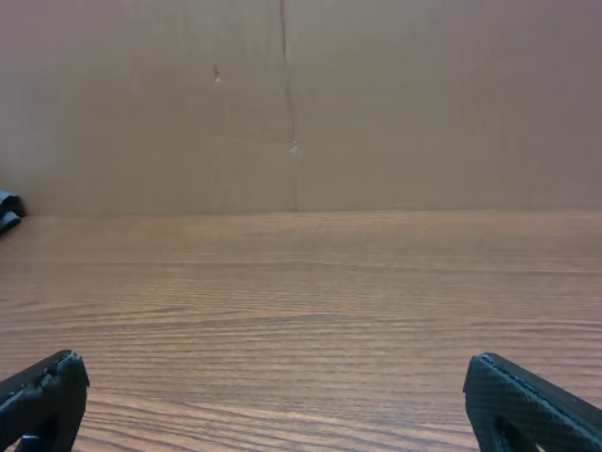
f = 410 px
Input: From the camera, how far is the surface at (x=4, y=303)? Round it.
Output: 47 cm
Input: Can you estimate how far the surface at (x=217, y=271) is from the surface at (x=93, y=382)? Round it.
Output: 19 cm
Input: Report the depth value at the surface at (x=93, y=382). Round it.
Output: 34 cm
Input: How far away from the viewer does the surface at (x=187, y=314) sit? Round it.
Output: 43 cm
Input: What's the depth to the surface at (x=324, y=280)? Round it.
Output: 47 cm
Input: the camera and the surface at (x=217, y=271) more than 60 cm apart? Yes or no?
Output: no
